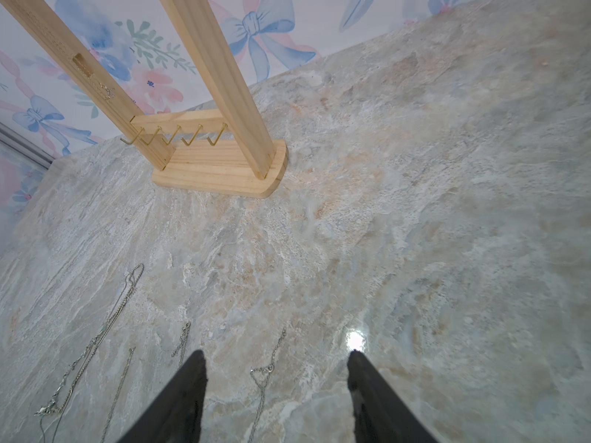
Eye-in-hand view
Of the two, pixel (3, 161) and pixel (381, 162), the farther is pixel (3, 161).
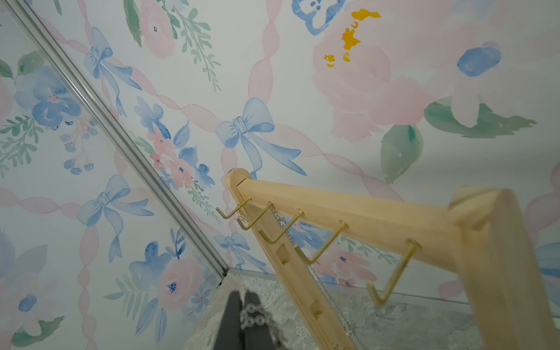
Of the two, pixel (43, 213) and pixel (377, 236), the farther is pixel (43, 213).
